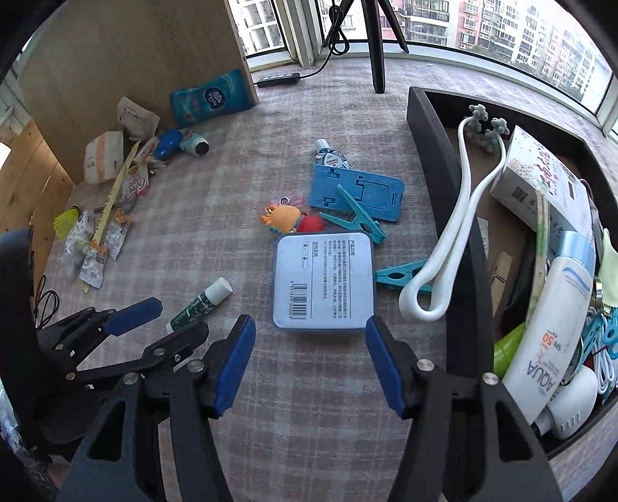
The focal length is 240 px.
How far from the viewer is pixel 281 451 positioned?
13.5cm

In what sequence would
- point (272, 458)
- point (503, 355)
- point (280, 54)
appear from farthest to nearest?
1. point (280, 54)
2. point (272, 458)
3. point (503, 355)

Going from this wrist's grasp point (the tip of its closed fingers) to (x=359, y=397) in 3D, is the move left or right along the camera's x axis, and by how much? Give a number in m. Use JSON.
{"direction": "right", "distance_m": 0.033}

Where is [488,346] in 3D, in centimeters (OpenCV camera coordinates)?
(9.9, 5.0, 9.7)

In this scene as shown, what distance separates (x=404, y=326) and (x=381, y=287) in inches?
1.33

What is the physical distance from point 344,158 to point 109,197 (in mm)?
341

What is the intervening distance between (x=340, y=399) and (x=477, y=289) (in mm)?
115

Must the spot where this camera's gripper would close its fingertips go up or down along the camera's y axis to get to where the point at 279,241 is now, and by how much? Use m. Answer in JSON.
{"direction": "up", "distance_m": 0.048}

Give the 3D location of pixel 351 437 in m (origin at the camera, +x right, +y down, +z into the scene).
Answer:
(0.030, 0.129, 0.132)

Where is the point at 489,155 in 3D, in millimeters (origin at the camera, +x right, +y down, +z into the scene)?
(198, -113, 188)

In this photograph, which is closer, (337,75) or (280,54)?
(337,75)

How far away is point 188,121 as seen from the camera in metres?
0.284

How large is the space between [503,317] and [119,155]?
0.536 m

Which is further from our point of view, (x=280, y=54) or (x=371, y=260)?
(x=280, y=54)

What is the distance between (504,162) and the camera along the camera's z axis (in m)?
0.137

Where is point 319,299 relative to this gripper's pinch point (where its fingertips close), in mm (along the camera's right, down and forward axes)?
(5, -10, 20)

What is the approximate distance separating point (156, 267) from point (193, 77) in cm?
26.3

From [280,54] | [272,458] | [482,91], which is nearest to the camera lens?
[272,458]

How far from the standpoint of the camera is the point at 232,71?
0.232m

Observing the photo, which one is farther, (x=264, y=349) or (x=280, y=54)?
(x=280, y=54)

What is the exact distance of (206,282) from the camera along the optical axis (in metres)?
0.195

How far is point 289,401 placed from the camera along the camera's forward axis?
150 millimetres

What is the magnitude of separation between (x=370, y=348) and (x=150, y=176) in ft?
1.141

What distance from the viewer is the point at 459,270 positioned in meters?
0.132

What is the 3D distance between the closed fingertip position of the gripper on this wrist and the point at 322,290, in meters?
0.028

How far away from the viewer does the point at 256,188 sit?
8.74 inches

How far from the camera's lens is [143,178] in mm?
263
